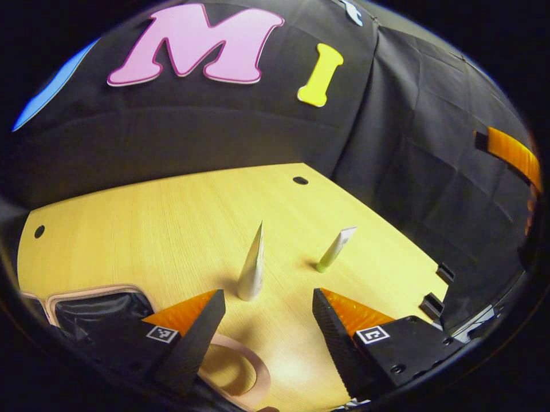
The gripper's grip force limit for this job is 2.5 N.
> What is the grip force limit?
2.5 N
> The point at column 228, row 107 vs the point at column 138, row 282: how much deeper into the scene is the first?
roughly 17.0 cm
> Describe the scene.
A gripper with orange and black fingers reaches over a light wooden table where two tubes stand upright. Behind the table hangs dark fabric decorated with large colourful letters, including a pink M. A black tray-like object sits at the lower left.
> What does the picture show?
It shows a fisheye view of a gripper in front of two upright tubes on a wooden table, with dark fabric and colourful letters behind.
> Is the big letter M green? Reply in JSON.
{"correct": false, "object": "letter M", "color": "pink"}
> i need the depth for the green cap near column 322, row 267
roughly 30.3 cm
